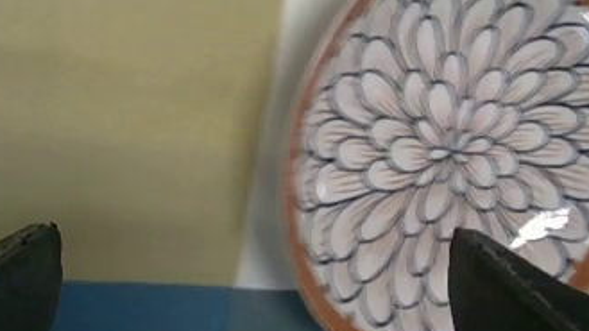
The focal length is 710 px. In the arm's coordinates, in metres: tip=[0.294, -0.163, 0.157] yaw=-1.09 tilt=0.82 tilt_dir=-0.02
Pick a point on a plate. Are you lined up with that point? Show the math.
Plate: pixel (475, 95)
Spot straight below the gripper: (98, 145)
Error right in the picture ≈ 0.176 m
Error up in the picture ≈ 0.013 m
Picture right, in the arm's axes = (cos(yaw), sin(yaw)) = (cos(-1.09), sin(-1.09)) = (0.462, -0.887)
Picture up, in the arm's axes = (-sin(yaw), cos(yaw)) = (0.887, 0.462)
Move = error right × picture right + error up × picture up = 0.176 × (0.462, -0.887) + 0.013 × (0.887, 0.462) = (0.093, -0.150) m
New position = tip + move = (0.294, -0.163) + (0.093, -0.150) = (0.387, -0.313) m
Length of the move = √(0.093² + (-0.150)²) = 0.176 m
Lined up (within 0.02 m)? 0.176 ≥ 0.02, so no
